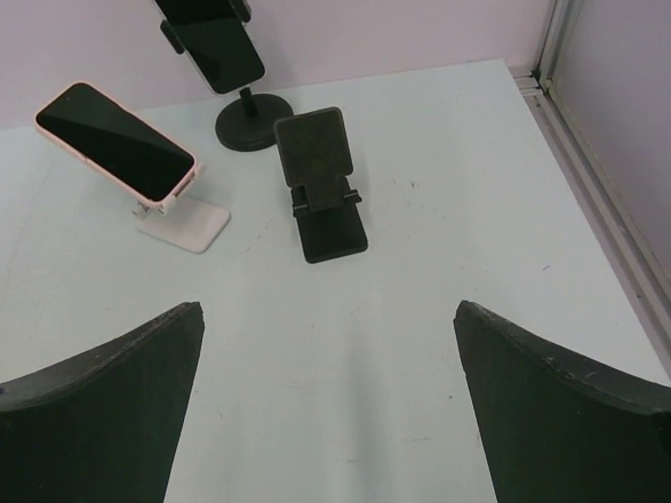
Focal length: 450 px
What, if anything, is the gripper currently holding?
Nothing
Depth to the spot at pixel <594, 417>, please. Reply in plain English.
Its depth is about 7 centimeters.
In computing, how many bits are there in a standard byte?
Eight bits
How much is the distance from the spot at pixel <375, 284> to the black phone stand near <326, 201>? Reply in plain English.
Looks like 10 centimeters.
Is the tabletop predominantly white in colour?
Yes, the tabletop is predominantly white.
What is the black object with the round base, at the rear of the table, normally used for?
Holding a phone upright
